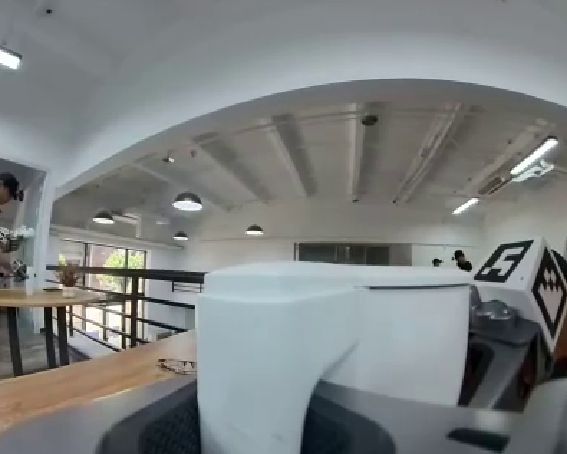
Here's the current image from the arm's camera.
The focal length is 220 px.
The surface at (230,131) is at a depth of 3.72 m.
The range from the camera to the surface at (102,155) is 1.88 m.
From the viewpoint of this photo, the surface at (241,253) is 6.53 m away.
